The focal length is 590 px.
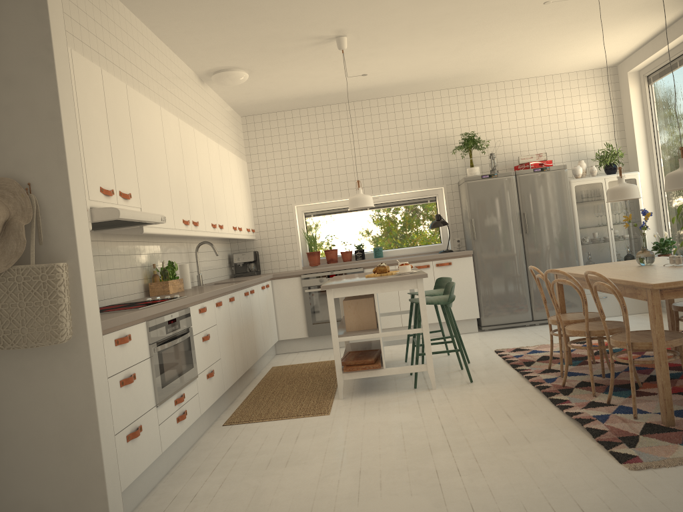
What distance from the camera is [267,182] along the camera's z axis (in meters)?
7.31

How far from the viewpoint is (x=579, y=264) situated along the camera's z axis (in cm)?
666

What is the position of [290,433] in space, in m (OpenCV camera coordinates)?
(-0.32, 1.15, 3.74)

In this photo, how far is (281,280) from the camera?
22.2ft

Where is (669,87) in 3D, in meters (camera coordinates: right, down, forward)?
(3.48, -1.75, 6.27)

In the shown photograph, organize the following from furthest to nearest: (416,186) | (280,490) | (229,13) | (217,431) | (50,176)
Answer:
(416,186) → (229,13) → (217,431) → (280,490) → (50,176)

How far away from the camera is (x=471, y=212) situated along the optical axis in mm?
6662

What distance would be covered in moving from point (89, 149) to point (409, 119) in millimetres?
4717

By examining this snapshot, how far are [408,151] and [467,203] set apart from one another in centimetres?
105

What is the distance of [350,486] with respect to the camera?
110 inches

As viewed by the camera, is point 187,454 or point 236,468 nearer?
point 236,468

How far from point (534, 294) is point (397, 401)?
308 centimetres

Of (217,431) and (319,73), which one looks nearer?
(217,431)

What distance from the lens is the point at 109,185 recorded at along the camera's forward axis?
335cm

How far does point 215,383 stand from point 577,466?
8.03ft

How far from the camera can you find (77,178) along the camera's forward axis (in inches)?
95.5

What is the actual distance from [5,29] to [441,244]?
5669mm

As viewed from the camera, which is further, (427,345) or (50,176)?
(427,345)

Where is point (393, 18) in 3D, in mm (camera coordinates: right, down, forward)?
(418, -1864, 4722)

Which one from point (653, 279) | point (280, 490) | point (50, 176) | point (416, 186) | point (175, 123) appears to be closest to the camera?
point (50, 176)

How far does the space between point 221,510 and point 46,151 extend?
5.68 feet

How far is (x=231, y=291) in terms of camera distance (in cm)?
494

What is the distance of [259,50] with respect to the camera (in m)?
5.08
